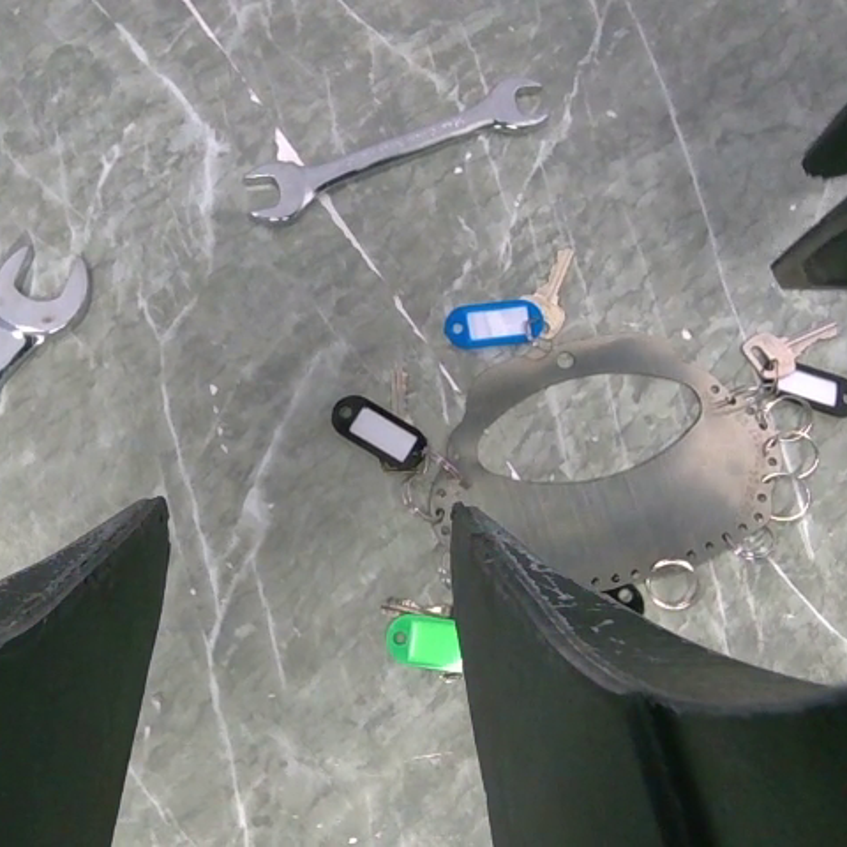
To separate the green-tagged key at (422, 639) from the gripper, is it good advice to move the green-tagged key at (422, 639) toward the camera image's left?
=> No
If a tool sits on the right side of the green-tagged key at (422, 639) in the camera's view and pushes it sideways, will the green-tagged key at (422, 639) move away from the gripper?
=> No
